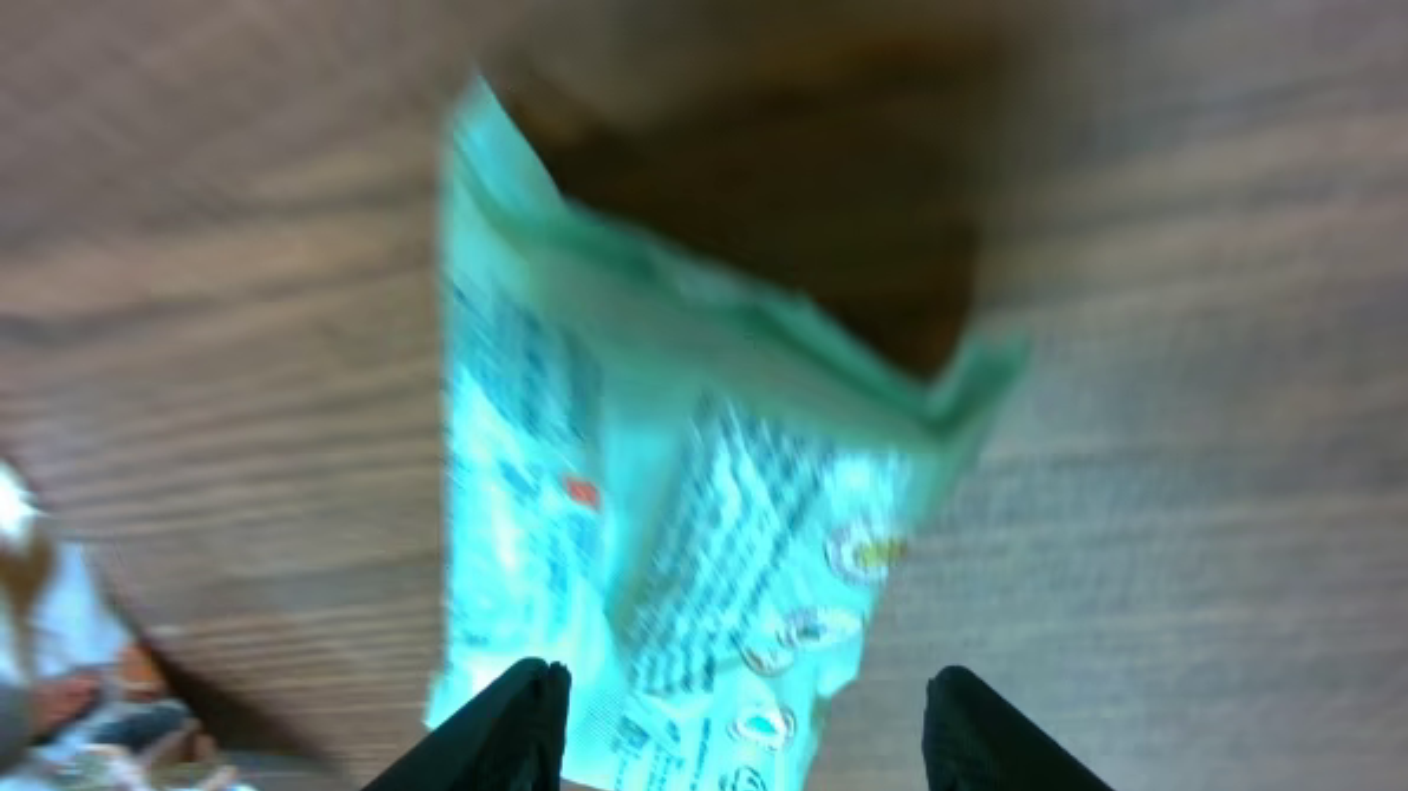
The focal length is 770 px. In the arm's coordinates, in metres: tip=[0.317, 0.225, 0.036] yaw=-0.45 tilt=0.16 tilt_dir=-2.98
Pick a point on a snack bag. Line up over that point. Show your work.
Snack bag: at (119, 780)
Going straight down, the gripper lands at: (782, 500)
Gap right in the image ≈ -0.143 m
Gap up in the image ≈ -0.075 m
Image right, in the arm's axes = (cos(yaw), sin(yaw)) = (cos(-0.45), sin(-0.45)) = (0.900, -0.435)
Image up, in the arm's axes = (-sin(yaw), cos(yaw)) = (0.435, 0.900)
Move = gap right × image right + gap up × image up = -0.143 × (0.900, -0.435) + (-0.075) × (0.435, 0.900) = (-0.161, -0.005) m
Goal = tip + move = (0.317, 0.225) + (-0.161, -0.005) = (0.156, 0.220) m
Length of the move = √((-0.161)² + (-0.005)²) = 0.161 m
Lined up before moving (within 0.02 m)? 0.161 ≥ 0.02, so no
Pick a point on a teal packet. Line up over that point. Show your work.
Teal packet: at (617, 511)
Going straight down, the gripper lands at: (782, 500)
Gap right in the image ≈ -0.021 m
Gap up in the image ≈ 0.012 m
Image right, in the arm's axes = (cos(yaw), sin(yaw)) = (cos(-0.45), sin(-0.45)) = (0.900, -0.435)
Image up, in the arm's axes = (-sin(yaw), cos(yaw)) = (0.435, 0.900)
Move = gap right × image right + gap up × image up = -0.021 × (0.900, -0.435) + 0.012 × (0.435, 0.900) = (-0.014, 0.020) m
Goal = tip + move = (0.317, 0.225) + (-0.014, 0.020) = (0.303, 0.245) m
Length of the move = √((-0.014)² + 0.020²) = 0.024 m
Lined up before moving (within 0.02 m)? 0.024 ≥ 0.02, so no
